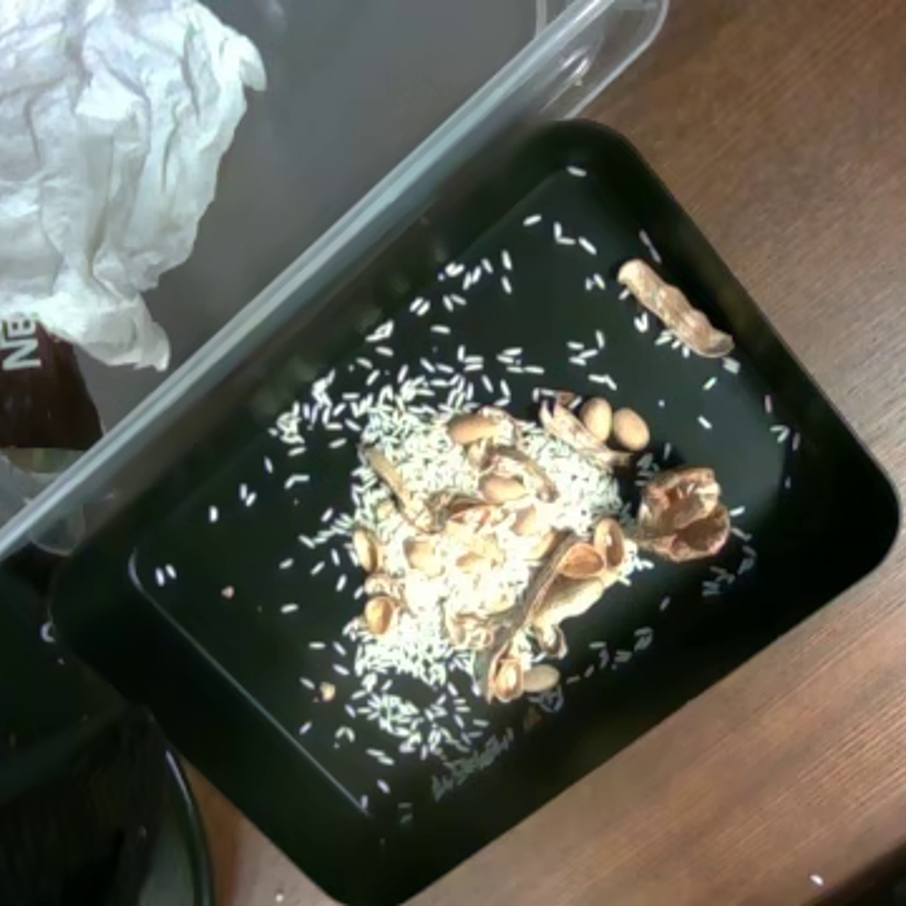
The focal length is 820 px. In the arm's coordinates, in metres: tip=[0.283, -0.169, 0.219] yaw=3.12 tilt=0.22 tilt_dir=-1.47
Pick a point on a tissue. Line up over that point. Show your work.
Tissue: at (21, 117)
Where the gripper would land: (568, 419)
Offset right in the image ≈ -0.161 m
Offset up in the image ≈ 0.100 m
Image right, in the arm's axes = (cos(yaw), sin(yaw)) = (cos(3.12), sin(3.12)) = (-1.000, 0.022)
Image up, in the arm's axes = (-sin(yaw), cos(yaw)) = (-0.022, -1.000)
Move = offset right * image right + offset up * image up = -0.161 * (-1.000, 0.022) + 0.100 * (-0.022, -1.000) = (0.159, -0.104) m
New position = tip + move = (0.283, -0.169) + (0.159, -0.104) = (0.442, -0.273) m
Length of the move = sqrt(0.159^2 + (-0.104)^2) = 0.190 m
Already lined up (within 0.02 m)? 0.190 >= 0.02, so no
